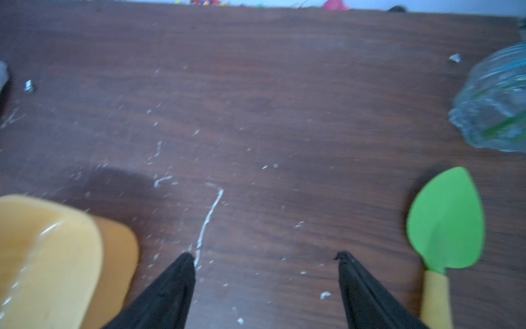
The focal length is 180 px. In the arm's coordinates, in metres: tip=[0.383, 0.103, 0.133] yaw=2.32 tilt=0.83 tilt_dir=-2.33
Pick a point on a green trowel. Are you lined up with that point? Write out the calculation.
Green trowel: pixel (446, 225)
Where the gripper would land if it went straight down: (271, 250)
Offset right in the image ≈ 0.202 m
Offset up in the image ≈ 0.026 m
Image right, in the arm's axes = (cos(yaw), sin(yaw)) = (cos(2.32), sin(2.32)) = (-0.681, 0.732)
Image up, in the arm's axes = (-sin(yaw), cos(yaw)) = (-0.732, -0.681)
Move = offset right * image right + offset up * image up = 0.202 * (-0.681, 0.732) + 0.026 * (-0.732, -0.681) = (-0.157, 0.130) m
New position = tip + move = (0.383, 0.103) + (-0.157, 0.130) = (0.226, 0.233) m
Length of the move = sqrt((-0.157)^2 + 0.130^2) = 0.204 m
Lined up (within 0.02 m)? 0.204 >= 0.02, so no
